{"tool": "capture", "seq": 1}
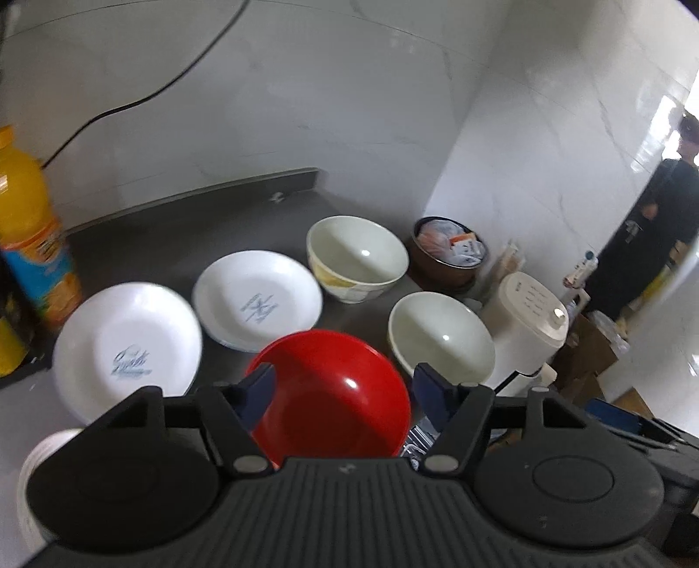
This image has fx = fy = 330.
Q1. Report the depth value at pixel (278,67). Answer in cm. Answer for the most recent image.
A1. roughly 44.4 cm

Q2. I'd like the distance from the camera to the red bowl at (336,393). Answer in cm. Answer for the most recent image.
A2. roughly 35.8 cm

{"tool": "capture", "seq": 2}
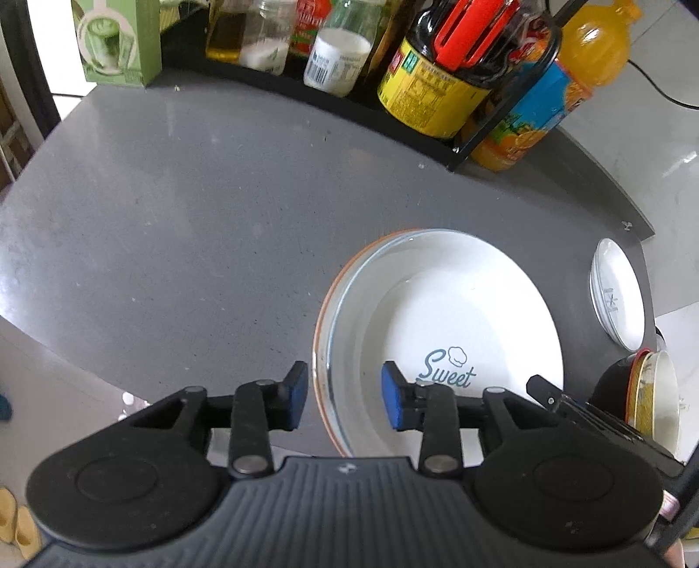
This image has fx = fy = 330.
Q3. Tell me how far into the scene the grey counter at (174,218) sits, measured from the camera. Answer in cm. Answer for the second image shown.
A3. roughly 21.4 cm

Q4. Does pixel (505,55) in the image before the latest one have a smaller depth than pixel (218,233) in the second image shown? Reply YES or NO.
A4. NO

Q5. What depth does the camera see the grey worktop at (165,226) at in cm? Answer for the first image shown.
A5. roughly 50.3 cm

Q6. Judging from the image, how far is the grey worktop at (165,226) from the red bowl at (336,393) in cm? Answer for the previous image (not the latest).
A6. roughly 41.3 cm

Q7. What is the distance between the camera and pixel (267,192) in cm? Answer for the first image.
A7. roughly 61.5 cm

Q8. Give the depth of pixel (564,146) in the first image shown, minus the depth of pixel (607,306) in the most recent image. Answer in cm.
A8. 36.2 cm

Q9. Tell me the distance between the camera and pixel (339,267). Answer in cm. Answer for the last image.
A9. roughly 24.6 cm

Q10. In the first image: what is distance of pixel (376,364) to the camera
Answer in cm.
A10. roughly 34.3 cm

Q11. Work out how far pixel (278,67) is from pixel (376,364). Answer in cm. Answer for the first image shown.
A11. roughly 49.0 cm

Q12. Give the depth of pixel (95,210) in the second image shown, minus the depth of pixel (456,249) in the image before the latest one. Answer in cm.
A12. -68.9 cm

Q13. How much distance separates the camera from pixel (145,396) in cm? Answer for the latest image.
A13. roughly 17.3 cm

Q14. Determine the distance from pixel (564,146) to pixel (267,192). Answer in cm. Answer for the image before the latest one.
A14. roughly 79.7 cm

